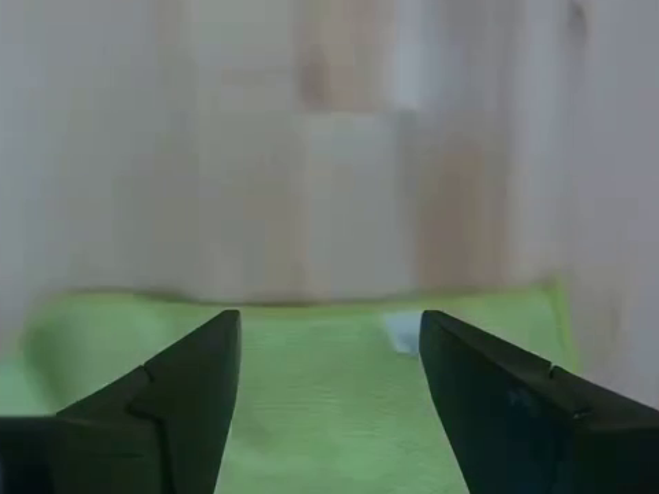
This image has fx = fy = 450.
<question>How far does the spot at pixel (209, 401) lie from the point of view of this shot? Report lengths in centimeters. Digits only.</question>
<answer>7.7</answer>
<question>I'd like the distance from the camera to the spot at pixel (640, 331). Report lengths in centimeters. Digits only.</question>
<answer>20.2</answer>
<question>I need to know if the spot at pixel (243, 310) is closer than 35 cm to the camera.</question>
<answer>yep</answer>
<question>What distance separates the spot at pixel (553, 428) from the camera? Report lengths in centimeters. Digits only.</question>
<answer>6.3</answer>
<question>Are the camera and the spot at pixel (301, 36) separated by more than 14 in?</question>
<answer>nope</answer>
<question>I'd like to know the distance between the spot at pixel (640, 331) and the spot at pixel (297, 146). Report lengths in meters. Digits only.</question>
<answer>0.166</answer>
